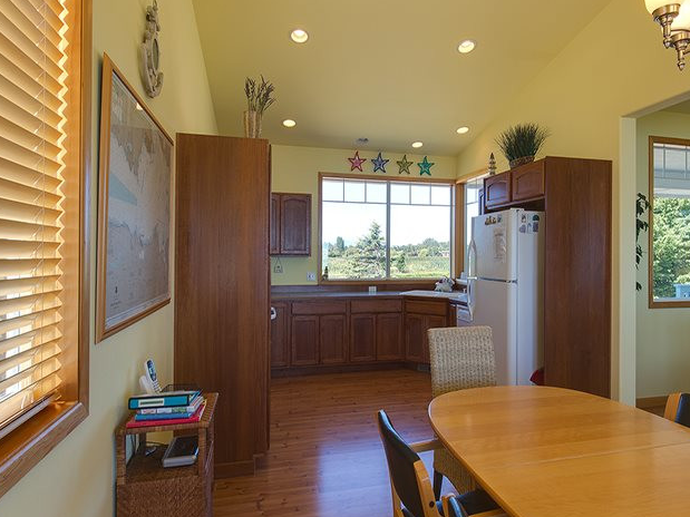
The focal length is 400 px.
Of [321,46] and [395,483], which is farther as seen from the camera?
[321,46]

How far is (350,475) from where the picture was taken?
259 centimetres

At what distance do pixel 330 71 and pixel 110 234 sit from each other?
3127 mm

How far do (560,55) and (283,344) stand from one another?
407 cm

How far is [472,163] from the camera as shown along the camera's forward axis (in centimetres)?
526

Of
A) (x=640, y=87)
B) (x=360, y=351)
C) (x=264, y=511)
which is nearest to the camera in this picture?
(x=264, y=511)

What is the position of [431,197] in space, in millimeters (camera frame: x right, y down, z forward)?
(1243, -862, 5702)

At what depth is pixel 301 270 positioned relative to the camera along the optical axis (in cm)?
527

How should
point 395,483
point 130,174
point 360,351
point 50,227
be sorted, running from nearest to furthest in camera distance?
point 50,227 → point 395,483 → point 130,174 → point 360,351

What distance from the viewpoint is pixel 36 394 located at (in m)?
1.04

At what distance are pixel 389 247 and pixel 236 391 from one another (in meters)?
3.35

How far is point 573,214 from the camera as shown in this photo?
3.14 metres

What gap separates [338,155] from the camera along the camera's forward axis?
17.7 ft

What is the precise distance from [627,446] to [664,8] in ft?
5.20

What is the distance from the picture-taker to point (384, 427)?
1312mm

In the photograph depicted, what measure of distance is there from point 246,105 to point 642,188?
4.09 m

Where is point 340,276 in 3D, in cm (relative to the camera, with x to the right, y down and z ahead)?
(-5, 25, 541)

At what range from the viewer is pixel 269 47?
3631 mm

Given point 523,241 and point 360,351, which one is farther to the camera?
point 360,351

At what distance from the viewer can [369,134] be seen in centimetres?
502

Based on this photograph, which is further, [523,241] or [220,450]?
[523,241]

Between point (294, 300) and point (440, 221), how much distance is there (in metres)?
2.41

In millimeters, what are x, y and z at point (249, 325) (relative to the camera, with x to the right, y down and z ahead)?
(-613, 435, 2635)
